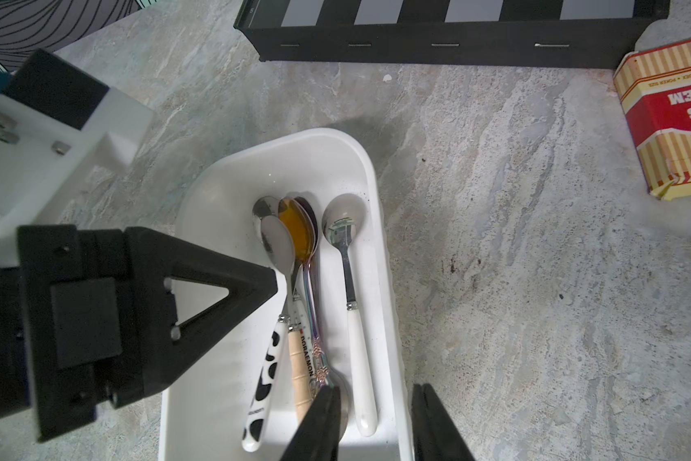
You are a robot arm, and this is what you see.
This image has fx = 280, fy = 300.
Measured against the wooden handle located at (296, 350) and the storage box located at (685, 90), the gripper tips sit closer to the wooden handle.
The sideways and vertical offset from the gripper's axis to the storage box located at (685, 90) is 19.9 cm right and 9.0 cm up.
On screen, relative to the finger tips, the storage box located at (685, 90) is higher.
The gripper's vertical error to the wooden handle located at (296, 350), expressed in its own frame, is 8.0 cm down.
